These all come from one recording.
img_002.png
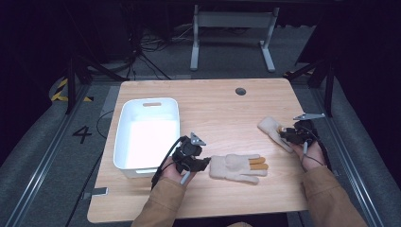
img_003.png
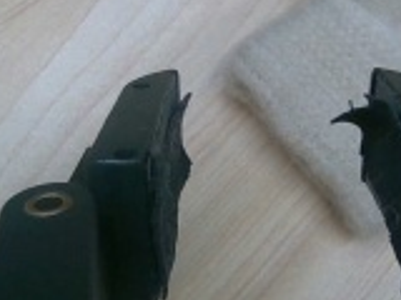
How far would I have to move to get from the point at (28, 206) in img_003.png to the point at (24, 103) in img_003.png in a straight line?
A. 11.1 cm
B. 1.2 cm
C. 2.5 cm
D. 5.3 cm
A

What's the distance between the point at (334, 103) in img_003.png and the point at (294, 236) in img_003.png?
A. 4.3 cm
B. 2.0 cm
A

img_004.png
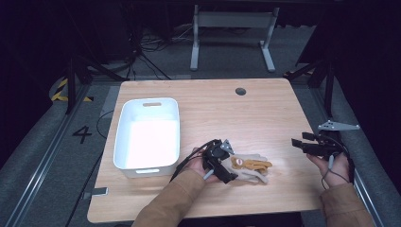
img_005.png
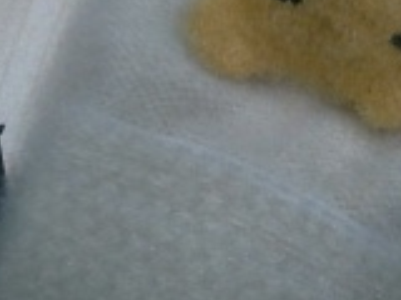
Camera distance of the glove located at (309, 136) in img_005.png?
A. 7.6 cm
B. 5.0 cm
A

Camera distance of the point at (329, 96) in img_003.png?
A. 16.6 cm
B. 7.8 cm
A

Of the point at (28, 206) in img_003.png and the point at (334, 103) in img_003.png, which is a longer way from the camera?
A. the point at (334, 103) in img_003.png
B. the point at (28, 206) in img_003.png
A

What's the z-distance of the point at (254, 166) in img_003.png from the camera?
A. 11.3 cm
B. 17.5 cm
B

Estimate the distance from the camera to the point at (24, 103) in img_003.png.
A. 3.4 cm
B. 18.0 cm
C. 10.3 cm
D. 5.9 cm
B

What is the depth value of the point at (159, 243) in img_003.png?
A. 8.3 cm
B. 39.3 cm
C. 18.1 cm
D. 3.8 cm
A

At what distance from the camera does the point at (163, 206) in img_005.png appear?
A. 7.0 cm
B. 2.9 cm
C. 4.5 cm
A

